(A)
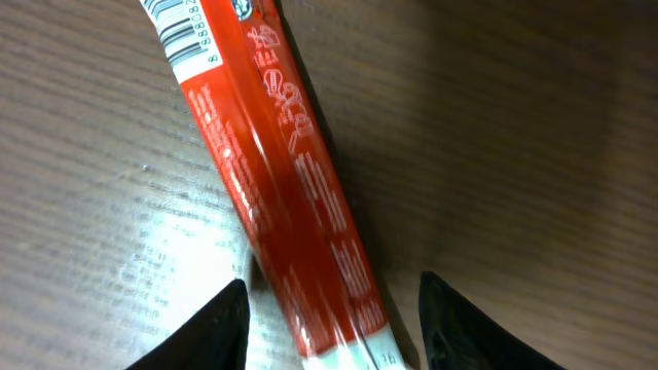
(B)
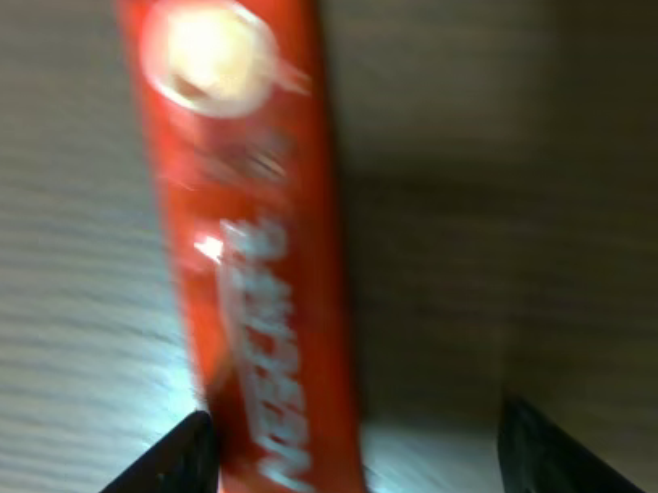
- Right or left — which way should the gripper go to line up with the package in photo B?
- left
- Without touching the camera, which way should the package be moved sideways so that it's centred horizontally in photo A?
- right
